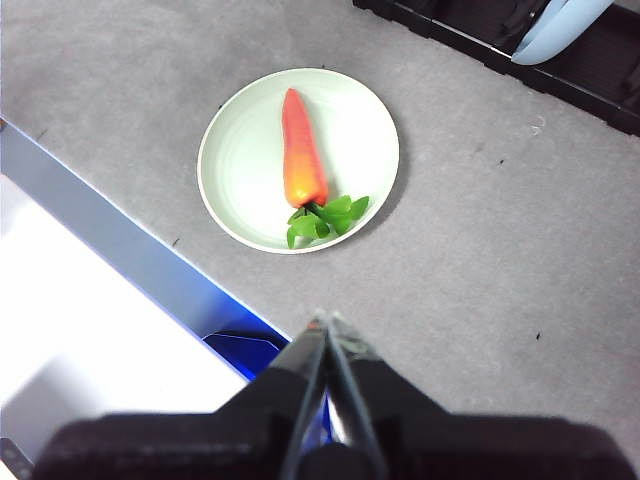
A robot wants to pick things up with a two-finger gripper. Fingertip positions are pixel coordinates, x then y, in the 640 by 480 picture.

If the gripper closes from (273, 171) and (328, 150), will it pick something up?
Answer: Yes

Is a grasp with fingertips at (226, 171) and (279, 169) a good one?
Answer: No

